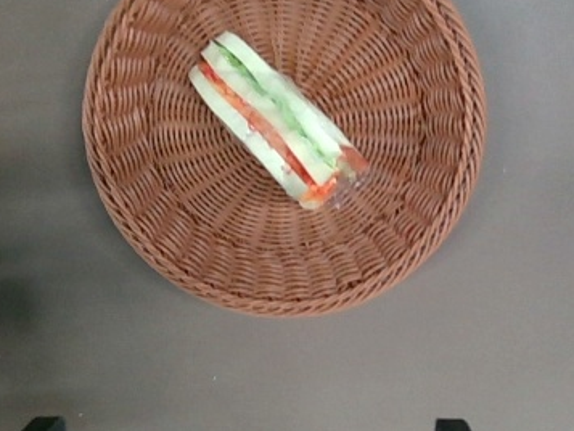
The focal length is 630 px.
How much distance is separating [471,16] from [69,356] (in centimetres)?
45.8

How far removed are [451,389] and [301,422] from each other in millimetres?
147

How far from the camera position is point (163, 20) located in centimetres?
46.1

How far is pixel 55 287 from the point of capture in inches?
21.98

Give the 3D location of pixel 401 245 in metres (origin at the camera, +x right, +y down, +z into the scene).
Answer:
(0.091, 0.024, 0.496)

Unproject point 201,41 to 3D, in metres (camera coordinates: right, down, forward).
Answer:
(-0.065, -0.133, 0.481)

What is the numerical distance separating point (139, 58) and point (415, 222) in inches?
9.70

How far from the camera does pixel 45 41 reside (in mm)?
496

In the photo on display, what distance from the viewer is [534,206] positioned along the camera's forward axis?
531 mm

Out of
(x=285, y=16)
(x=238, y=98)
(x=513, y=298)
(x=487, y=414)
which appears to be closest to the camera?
(x=238, y=98)

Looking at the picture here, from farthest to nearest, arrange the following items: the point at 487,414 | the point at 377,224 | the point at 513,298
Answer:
the point at 487,414 → the point at 513,298 → the point at 377,224

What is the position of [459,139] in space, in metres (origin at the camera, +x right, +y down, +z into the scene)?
(0.129, -0.057, 0.463)

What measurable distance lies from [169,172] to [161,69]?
3.22 inches

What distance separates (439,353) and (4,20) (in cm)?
46.5

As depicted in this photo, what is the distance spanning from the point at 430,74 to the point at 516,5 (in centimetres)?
9.0

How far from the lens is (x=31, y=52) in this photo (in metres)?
0.50

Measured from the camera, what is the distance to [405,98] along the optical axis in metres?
0.49

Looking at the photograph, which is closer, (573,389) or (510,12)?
(510,12)

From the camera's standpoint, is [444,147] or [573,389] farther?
[573,389]

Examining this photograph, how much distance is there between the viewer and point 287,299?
50.5 cm

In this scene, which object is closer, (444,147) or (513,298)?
(444,147)

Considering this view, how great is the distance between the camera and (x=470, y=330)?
0.57 m

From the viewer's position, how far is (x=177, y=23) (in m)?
0.47
